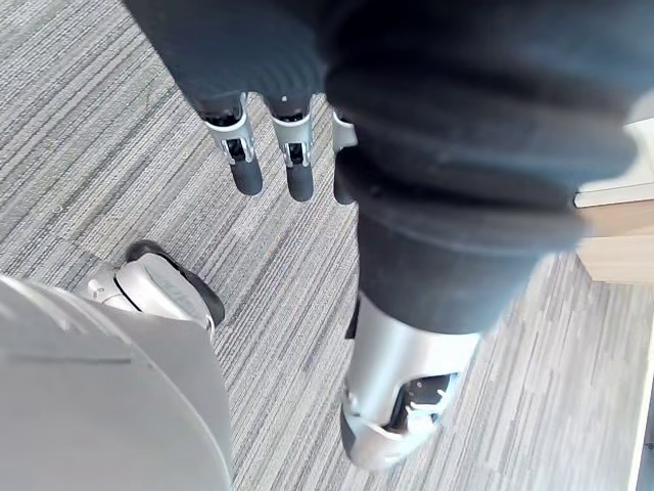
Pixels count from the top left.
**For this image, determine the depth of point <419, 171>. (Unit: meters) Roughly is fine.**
about 0.08 meters

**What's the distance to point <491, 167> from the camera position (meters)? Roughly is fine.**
about 0.08 meters

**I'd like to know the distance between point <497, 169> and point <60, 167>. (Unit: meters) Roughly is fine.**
about 0.57 meters

